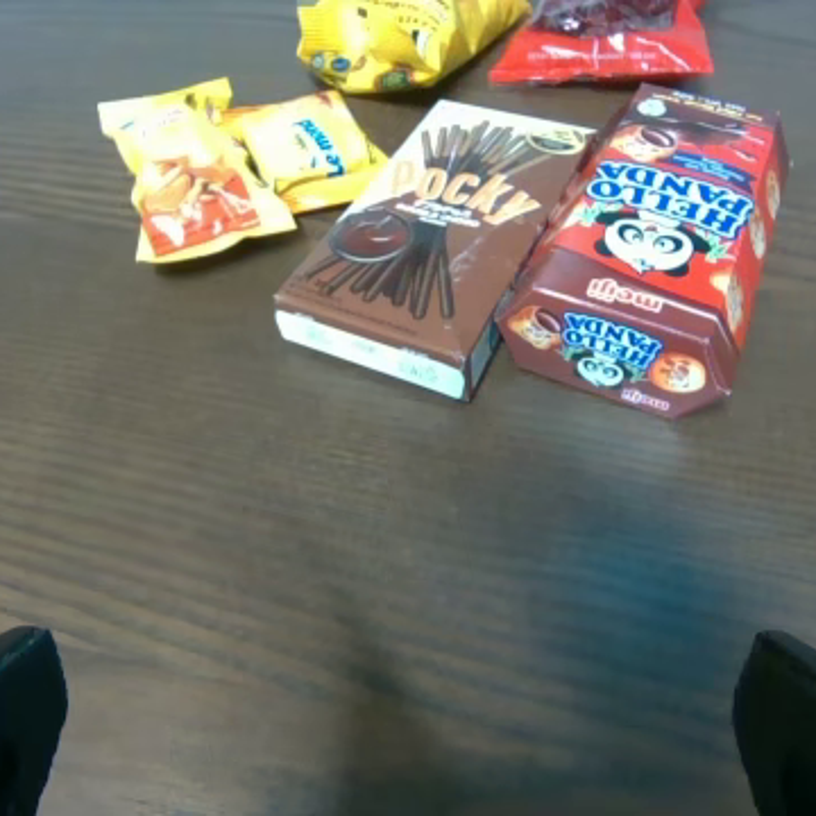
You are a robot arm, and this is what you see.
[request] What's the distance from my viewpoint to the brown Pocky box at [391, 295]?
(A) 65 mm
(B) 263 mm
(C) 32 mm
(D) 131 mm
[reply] B
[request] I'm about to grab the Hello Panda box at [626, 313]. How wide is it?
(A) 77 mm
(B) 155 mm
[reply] A
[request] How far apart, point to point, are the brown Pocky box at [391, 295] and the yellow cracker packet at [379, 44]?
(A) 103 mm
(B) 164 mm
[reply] B
